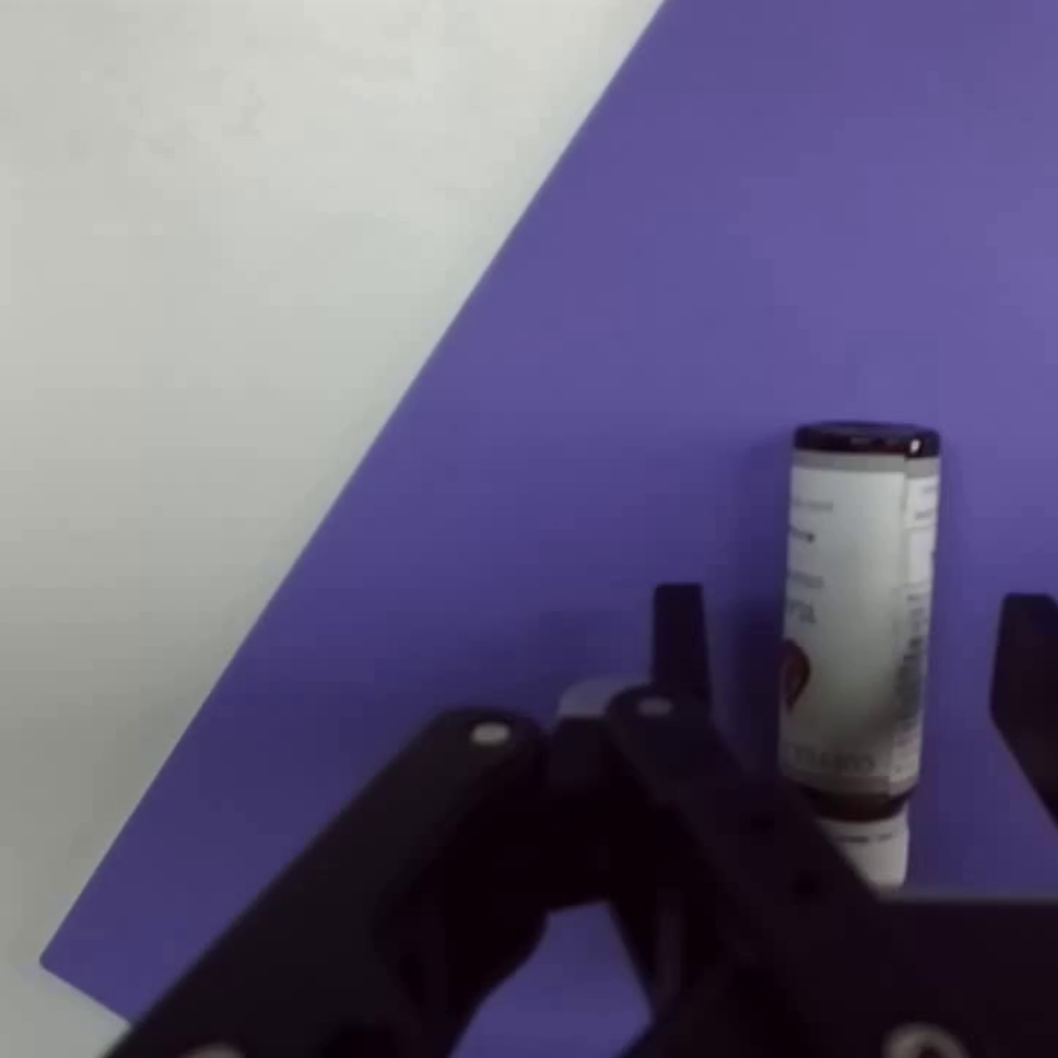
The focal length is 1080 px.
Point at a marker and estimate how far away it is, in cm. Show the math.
Location: (858, 616)
Edges: (785, 652), (926, 659)
Size in the image = sqrt((926 - 785)^2 + (659 - 652)^2) = 141 px
Real size ≈ 2.4 cm
Depth = focal length * real size / size in the image = 1080 * 2.4 / 141 = 18.4 cm
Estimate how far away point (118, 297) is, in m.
0.194
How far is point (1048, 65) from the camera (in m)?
0.176
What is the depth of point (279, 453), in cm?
19.7
